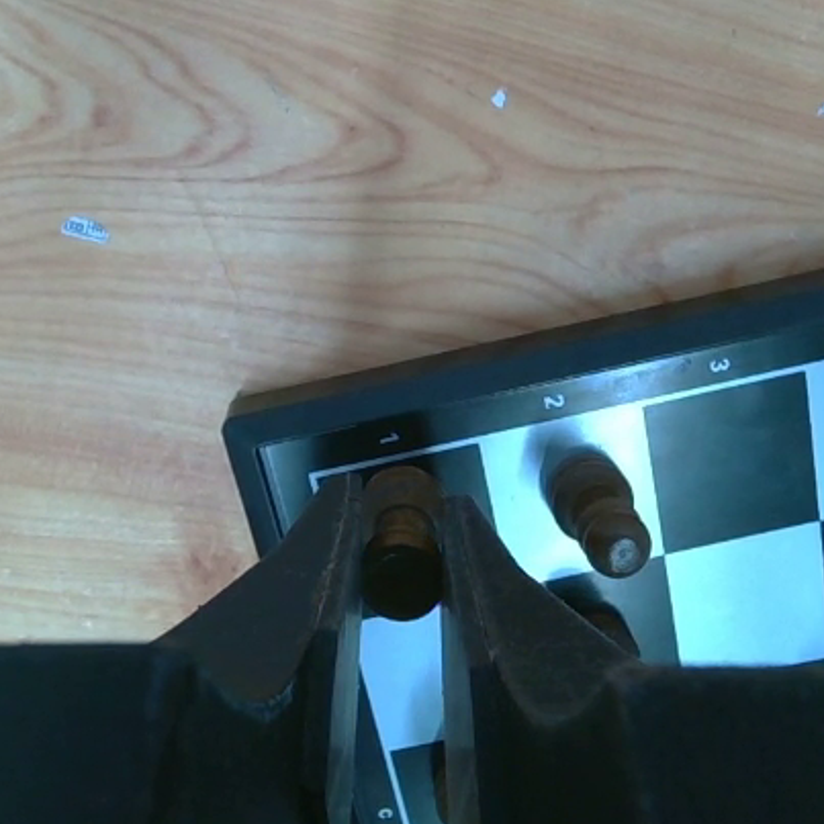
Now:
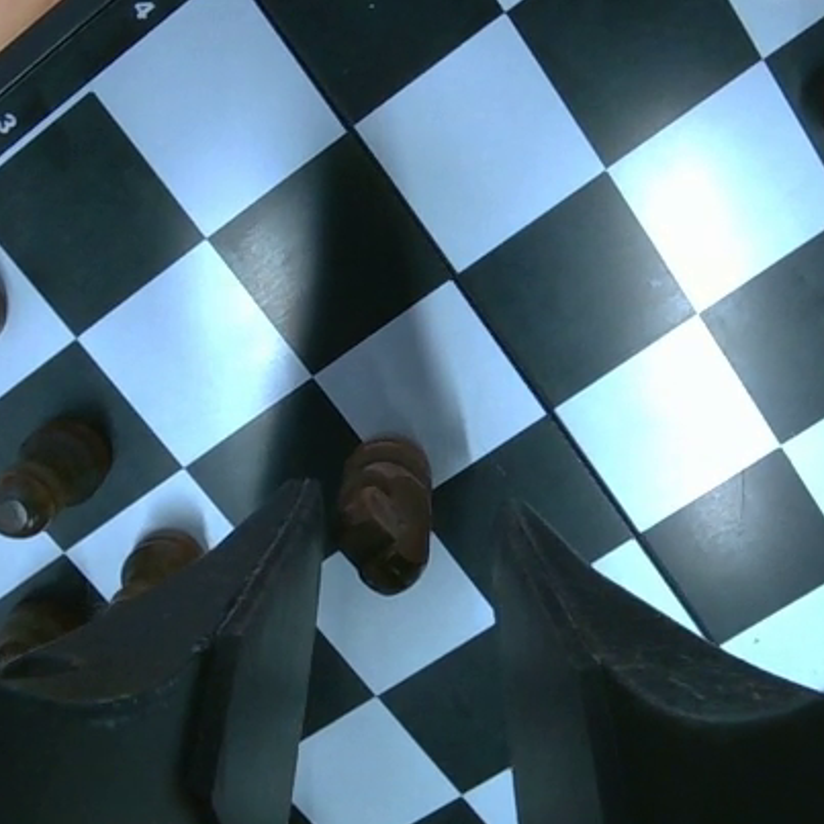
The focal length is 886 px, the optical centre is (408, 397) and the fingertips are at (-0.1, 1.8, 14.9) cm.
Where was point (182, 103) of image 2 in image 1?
out of view
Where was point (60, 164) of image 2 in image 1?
[742, 416]
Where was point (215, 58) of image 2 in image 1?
out of view
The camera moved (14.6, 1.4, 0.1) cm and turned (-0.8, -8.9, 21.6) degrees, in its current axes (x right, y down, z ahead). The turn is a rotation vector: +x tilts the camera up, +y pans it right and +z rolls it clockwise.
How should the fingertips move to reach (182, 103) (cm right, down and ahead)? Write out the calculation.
In image 1: out of view, so can't triangulate
Depth ≈ 15.2 cm
Right of the camera = (x − centre x) × depth / focal length = (182 − 408) × 15.2 / 886 = -3.9 cm
Down from the camera = (y − centre y) × depth / focal length = (103 − 397) × 15.2 / 886 = -5.0 cm
From the fingertips = (right, down, depth) − fingertips = (-3.9, -5.0, 15.2) − (-0.1, 1.8, 14.9) = (-3.8, -6.8, 0.3) cm
If I closed now, would that point be between the fingertips? no
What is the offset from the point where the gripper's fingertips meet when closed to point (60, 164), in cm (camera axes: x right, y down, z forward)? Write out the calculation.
In image 1: (742, 416)
Lens distortion: small
With the camera's turn undone = (742, 416) rotated by (0.8, 8.9, -21.6) degrees = (887, 244)
Disparity in x = 887 − 60 = 827 px
Pixels from centre = 887 − 408 = 479 px
Depth = (focal length × move right − pixels from centre × move ahead) / disparity = (886 × 14.6 − 479 × 0.1) / 827 = (12935.6 − 47.9) / 827 = 12887.7 / 827 = 15.6 cm
Right of the camera = (x − centre x) × depth / focal length = (60 − 408) × 15.6 / 886 = -6.1 cm
Down from the camera = (y − centre y) × depth / focal length = (164 − 397) × 15.6 / 886 = -4.1 cm
From the fingertips = (right, down, depth) − fingertips = (-6.1, -4.1, 15.6) − (-0.1, 1.8, 14.9) = (-6.0, -5.9, 0.7) cm
If I closed now, would that point be between the fingertips? no
